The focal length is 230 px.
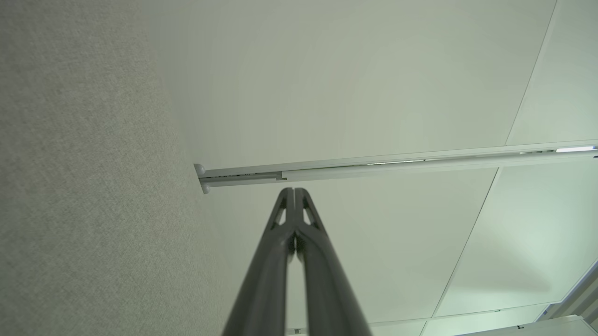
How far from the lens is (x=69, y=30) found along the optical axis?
165 millimetres

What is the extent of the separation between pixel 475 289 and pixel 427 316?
1.027 feet

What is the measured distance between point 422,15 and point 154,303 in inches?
33.03

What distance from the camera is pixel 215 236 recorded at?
451mm

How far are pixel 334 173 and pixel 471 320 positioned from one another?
4.875 ft

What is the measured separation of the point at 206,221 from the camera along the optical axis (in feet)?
1.356

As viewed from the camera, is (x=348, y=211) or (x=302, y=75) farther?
(x=348, y=211)

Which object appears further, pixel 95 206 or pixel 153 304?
pixel 153 304

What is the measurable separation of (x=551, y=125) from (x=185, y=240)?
3.866 ft

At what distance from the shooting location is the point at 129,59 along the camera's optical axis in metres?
0.240

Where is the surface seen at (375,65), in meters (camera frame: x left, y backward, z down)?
(-0.227, -0.668, -0.332)

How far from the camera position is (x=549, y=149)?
80.3 centimetres

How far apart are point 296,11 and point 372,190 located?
2.065 feet

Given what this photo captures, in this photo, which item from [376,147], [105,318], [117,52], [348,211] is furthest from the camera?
[348,211]

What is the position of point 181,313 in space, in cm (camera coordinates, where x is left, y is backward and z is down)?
(14.6, -27.9, 17.0)

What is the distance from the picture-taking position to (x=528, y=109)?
72.9cm

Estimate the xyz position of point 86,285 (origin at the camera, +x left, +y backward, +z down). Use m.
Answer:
(0.153, -0.156, 0.078)

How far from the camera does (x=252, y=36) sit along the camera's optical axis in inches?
24.15

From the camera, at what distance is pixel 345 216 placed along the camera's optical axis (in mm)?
922

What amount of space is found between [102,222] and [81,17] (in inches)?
6.80

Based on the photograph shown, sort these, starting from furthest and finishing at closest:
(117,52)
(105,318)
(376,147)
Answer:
(376,147), (117,52), (105,318)

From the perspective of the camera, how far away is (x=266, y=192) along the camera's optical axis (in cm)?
84.6
